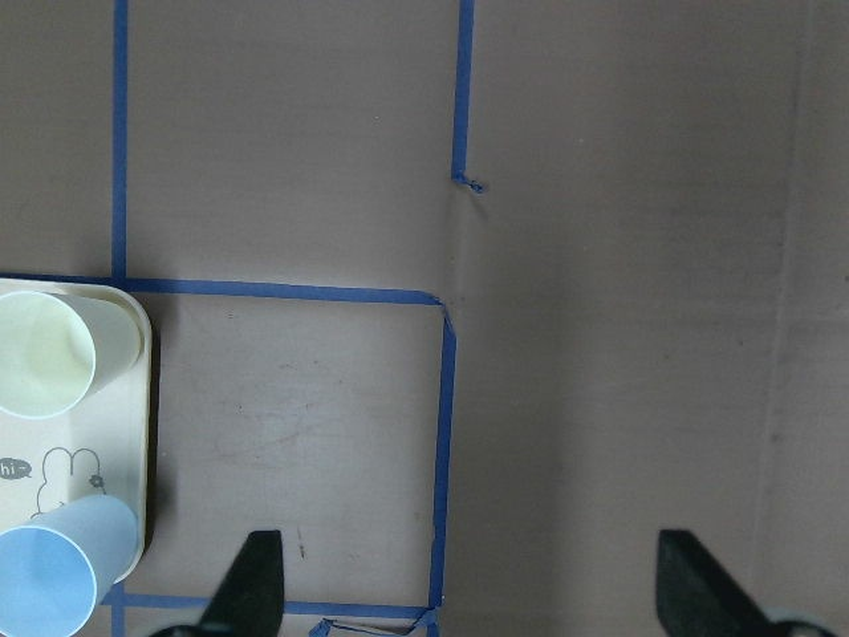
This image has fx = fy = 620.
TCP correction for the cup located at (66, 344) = Left: 28 centimeters, up: 1 centimeter.
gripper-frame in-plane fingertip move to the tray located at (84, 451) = You'd move 27 centimeters left and 7 centimeters down.
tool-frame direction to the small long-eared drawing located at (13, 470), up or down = Shift down.
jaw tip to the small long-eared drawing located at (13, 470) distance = 44 centimeters.
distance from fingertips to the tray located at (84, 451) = 40 centimeters.
